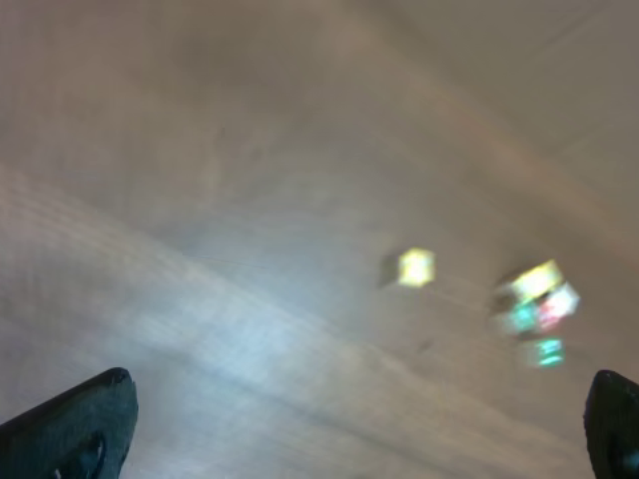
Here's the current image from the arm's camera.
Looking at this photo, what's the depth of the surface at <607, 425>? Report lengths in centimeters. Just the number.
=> 8.1
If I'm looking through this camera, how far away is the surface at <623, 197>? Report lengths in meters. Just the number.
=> 0.612
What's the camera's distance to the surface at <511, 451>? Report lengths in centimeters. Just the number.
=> 46.0
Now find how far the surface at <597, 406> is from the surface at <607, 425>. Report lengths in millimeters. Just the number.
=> 5
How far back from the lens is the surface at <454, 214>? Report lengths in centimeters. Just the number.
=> 50.2
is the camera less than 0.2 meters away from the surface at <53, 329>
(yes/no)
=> no
